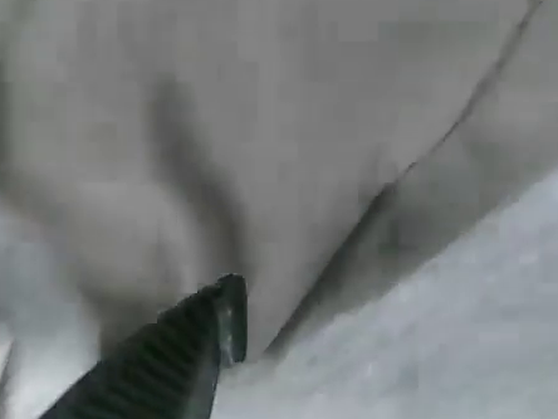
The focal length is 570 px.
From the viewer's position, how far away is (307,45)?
15.6cm

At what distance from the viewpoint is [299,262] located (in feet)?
0.627

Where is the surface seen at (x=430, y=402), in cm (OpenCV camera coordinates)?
(5.7, 7.2, 21.3)

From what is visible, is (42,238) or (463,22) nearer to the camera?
(463,22)

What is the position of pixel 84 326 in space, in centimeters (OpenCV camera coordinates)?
(-7.4, 4.5, 21.9)

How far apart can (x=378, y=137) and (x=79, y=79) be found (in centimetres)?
9.2

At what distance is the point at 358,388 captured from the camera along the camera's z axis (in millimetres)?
215

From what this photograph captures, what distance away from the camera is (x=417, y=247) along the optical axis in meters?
0.181

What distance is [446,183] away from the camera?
0.556ft

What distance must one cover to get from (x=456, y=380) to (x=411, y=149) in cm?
9.3

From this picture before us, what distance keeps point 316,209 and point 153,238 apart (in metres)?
0.058

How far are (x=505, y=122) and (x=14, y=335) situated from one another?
194 millimetres

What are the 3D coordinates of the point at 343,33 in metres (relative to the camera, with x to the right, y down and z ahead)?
(0.018, -0.048, 0.153)

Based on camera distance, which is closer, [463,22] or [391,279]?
[463,22]

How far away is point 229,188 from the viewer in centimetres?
18.2

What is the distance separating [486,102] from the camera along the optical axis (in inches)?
6.14

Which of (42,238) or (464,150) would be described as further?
(42,238)

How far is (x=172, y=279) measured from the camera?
203 mm

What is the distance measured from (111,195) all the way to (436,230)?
0.107 meters

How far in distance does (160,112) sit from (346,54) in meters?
0.059

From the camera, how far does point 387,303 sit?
0.194 metres

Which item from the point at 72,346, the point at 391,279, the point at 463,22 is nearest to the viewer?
the point at 463,22

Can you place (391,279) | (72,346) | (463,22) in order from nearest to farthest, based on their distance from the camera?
(463,22) → (391,279) → (72,346)
